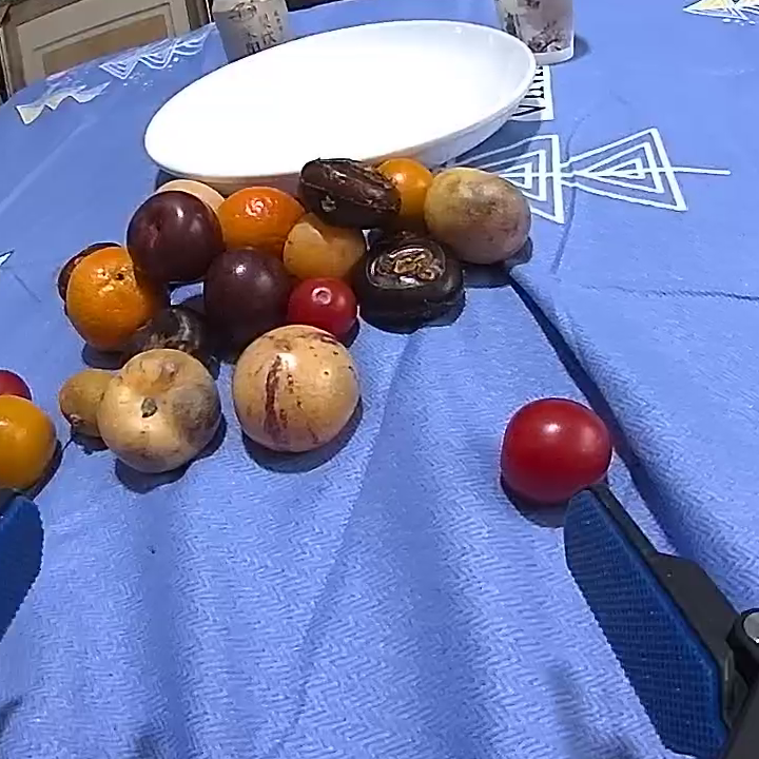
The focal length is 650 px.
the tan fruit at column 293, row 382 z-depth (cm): 20.7
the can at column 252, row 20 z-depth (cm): 51.6
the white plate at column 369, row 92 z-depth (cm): 44.7
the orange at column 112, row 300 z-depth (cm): 27.0
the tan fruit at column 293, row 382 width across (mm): 42
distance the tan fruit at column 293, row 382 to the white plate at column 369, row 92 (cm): 30.4
